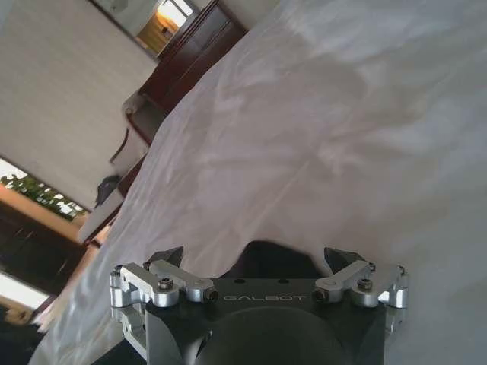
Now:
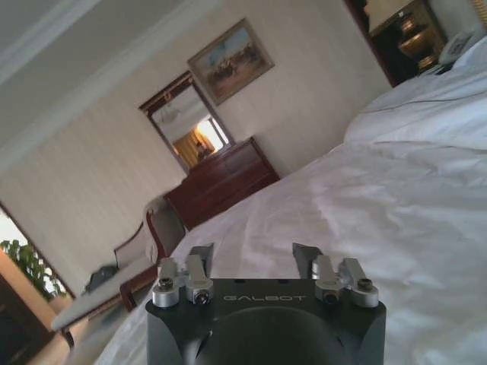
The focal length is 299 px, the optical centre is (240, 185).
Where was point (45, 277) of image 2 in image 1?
[58, 202]
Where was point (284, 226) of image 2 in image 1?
[255, 63]
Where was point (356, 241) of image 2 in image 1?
[335, 34]
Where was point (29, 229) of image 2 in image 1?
[21, 162]
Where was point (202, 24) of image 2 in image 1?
out of view
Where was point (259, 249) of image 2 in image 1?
[230, 95]
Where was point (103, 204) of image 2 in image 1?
[81, 117]
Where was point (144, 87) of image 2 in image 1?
out of view
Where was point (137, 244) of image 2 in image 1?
[129, 150]
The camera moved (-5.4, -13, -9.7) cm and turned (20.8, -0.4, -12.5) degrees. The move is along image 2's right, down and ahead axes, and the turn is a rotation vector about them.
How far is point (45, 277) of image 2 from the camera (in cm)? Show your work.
In image 1: (58, 202)
Lens distortion: small
Corrected for the turn = (58, 202) rotated by (-20.8, 0.4, 12.5) degrees = (37, 273)
Shift in x = 37 - 45 = -8 px, too small to triangulate
Estimated depth ~ 503.2 cm
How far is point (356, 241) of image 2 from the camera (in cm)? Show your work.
In image 1: (335, 34)
Lens distortion: small
Corrected for the turn = (335, 34) rotated by (-20.8, 0.4, 12.5) degrees = (345, 174)
Shift in y = 174 - 241 = -67 px
Pixels from centre = 174 - 185 = -11 px
Depth = (focal length * move down - pixels from centre * move ahead) / shift = (299 * (-13) - (-11) * (-9.7)) / (-67) = (-3887 - 106.7) / (-67) = -3993.7 / (-67) = 59.6 cm
